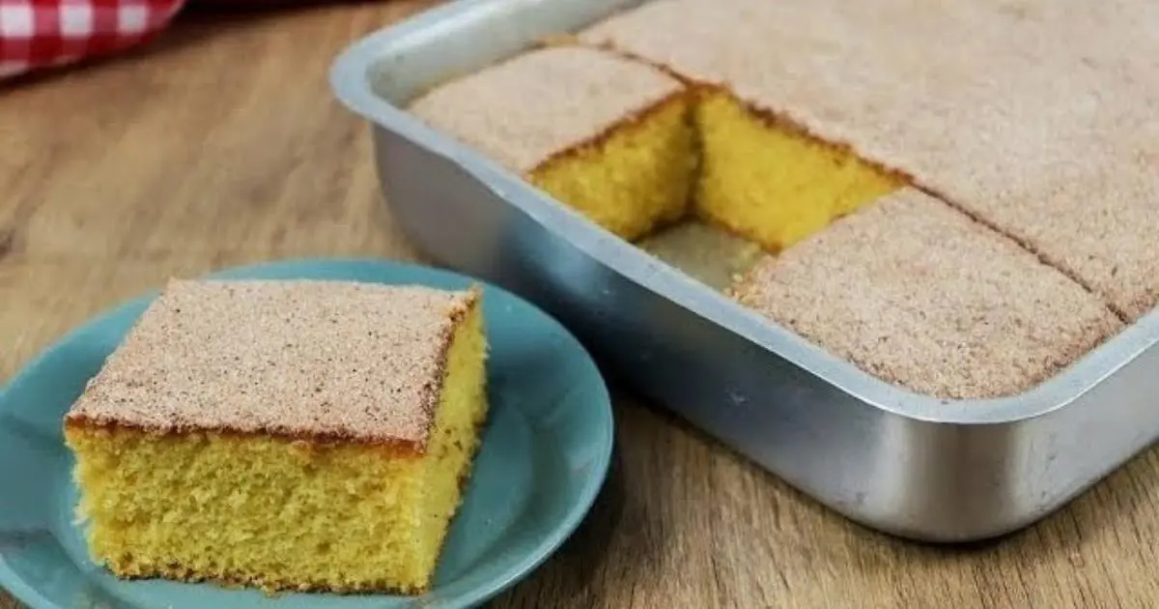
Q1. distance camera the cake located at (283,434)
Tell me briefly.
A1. 52.8 cm from the camera.

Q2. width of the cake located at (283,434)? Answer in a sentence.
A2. My estimate is 9.7 cm.

